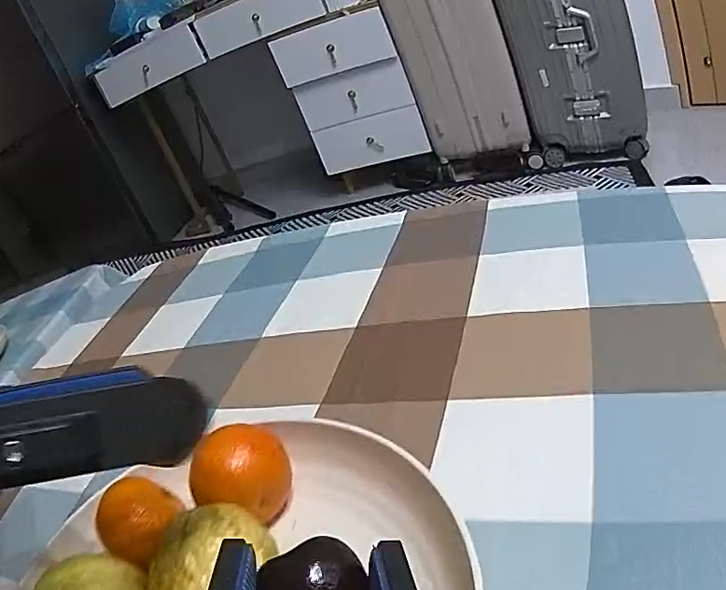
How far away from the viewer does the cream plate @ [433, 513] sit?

It's 0.175 metres away.

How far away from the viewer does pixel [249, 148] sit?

It's 2.239 metres away.

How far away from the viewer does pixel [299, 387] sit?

It's 0.297 metres away.

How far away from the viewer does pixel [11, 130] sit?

It's 1.881 metres away.

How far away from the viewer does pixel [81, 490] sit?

It's 0.281 metres away.

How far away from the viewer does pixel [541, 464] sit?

It's 0.205 metres away.

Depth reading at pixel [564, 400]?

About 0.229 metres.

